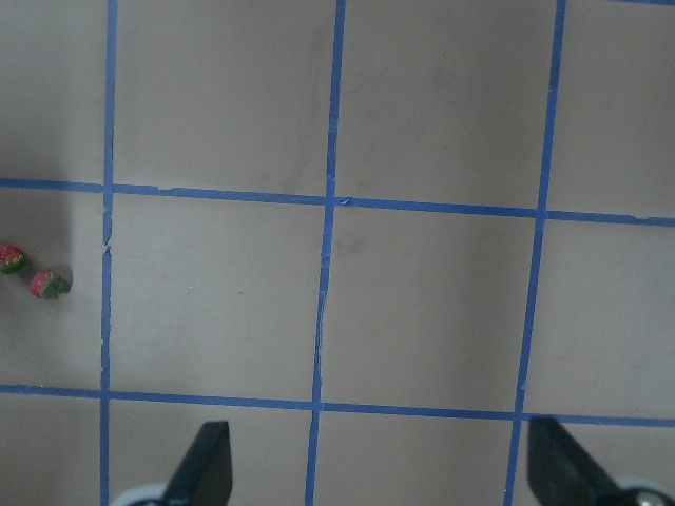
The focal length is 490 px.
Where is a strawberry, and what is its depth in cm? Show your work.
Pixel: (47, 284)
Edge pixels: (36, 274), (58, 295)
Apparent size = sqrt((58 - 36)^2 + (295 - 274)^2) = 30 px
Actual size: about 3.1 cm
Distance from the camera = focal length * actual size / apparent size = 490 * 3.1 / 30 = 50.6 cm
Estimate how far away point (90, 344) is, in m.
0.555
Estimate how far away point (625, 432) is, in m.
0.575
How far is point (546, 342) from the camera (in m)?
0.563
